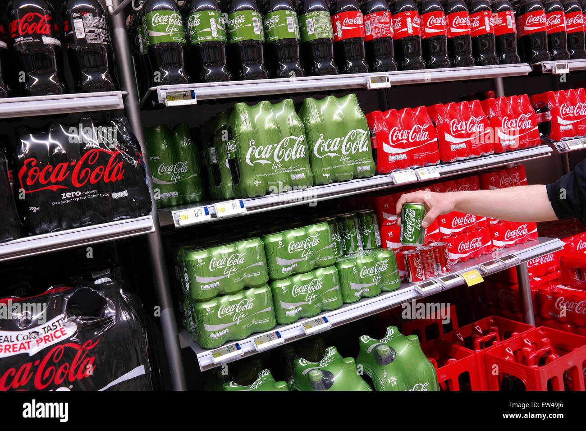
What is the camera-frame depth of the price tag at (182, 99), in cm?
164.6
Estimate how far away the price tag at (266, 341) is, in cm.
177.0
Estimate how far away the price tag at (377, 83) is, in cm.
205.3
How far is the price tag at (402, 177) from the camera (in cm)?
208.8
